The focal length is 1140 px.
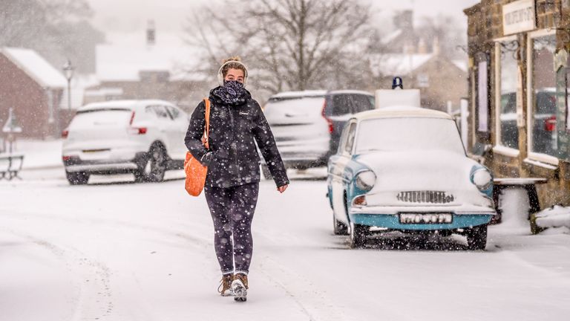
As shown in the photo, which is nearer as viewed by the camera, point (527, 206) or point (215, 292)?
point (215, 292)

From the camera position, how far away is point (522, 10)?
17.3 metres

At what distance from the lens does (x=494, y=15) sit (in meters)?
19.7

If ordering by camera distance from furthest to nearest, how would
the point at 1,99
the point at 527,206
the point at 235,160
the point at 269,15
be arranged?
1. the point at 1,99
2. the point at 269,15
3. the point at 527,206
4. the point at 235,160

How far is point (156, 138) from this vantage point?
22297mm

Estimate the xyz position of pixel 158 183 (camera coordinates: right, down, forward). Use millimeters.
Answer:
(-2460, 440, 22172)

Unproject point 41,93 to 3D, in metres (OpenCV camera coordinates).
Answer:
(-15.52, -4.23, 72.62)

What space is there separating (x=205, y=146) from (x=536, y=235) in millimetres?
5754

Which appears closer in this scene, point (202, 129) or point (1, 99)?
point (202, 129)

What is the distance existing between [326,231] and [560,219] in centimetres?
269

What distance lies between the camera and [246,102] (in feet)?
27.0

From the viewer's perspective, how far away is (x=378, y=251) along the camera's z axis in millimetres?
11273

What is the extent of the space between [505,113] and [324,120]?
354 centimetres

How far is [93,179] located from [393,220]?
51.1ft

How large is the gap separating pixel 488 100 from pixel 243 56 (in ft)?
79.2

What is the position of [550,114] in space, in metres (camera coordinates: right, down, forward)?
(4.37, -0.76, 18.77)

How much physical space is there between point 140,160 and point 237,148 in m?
13.8

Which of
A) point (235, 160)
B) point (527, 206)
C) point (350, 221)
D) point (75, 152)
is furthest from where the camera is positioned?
point (75, 152)

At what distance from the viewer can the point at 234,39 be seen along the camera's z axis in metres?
44.4

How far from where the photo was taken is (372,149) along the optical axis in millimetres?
12352

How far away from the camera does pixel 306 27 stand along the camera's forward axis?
44094 mm

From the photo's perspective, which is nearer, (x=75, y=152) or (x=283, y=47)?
(x=75, y=152)

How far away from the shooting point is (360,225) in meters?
11.5
